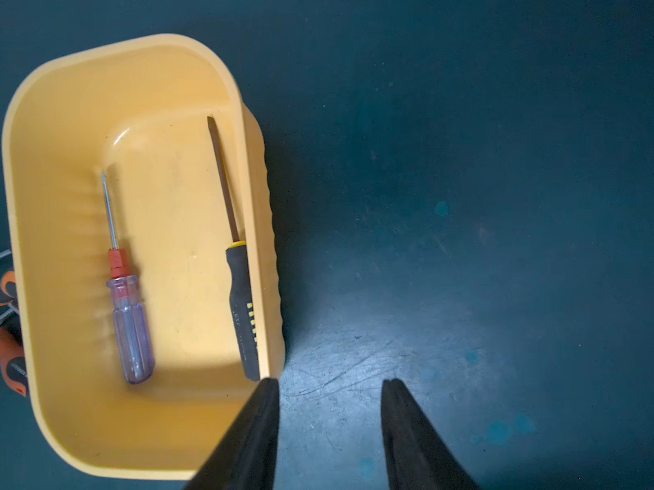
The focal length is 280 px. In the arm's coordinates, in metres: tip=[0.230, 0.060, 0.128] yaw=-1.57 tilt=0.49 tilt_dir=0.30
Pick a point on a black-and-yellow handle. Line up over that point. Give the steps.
Black-and-yellow handle: at (243, 309)
Where the gripper would land: (348, 311)
Error right in the image ≈ -0.075 m
Error up in the image ≈ 0.005 m
Image right, in the arm's axes = (cos(yaw), sin(yaw)) = (cos(-1.57), sin(-1.57)) = (0.001, -1.000)
Image up, in the arm's axes = (-sin(yaw), cos(yaw)) = (1.000, 0.001)
Move = error right × image right + error up × image up = -0.075 × (0.001, -1.000) + 0.005 × (1.000, 0.001) = (0.005, 0.075) m
Target = tip + move = (0.230, 0.060) + (0.005, 0.075) = (0.235, 0.135) m
Length of the move = √(0.005² + 0.075²) = 0.075 m
Lined up to begin with (within 0.02 m)? 0.075 ≥ 0.02, so no
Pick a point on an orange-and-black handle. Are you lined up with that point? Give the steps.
Orange-and-black handle: at (3, 352)
Where the gripper would land: (348, 311)
Error right in the image ≈ -0.291 m
Error up in the image ≈ -0.040 m
Image right, in the arm's axes = (cos(yaw), sin(yaw)) = (cos(-1.57), sin(-1.57)) = (0.001, -1.000)
Image up, in the arm's axes = (-sin(yaw), cos(yaw)) = (1.000, 0.001)
Move = error right × image right + error up × image up = -0.291 × (0.001, -1.000) + (-0.040) × (1.000, 0.001) = (-0.040, 0.291) m
Target = tip + move = (0.230, 0.060) + (-0.040, 0.291) = (0.190, 0.351) m
Length of the move = √((-0.040)² + 0.291²) = 0.294 m
Lined up (within 0.02 m)? 0.294 ≥ 0.02, so no
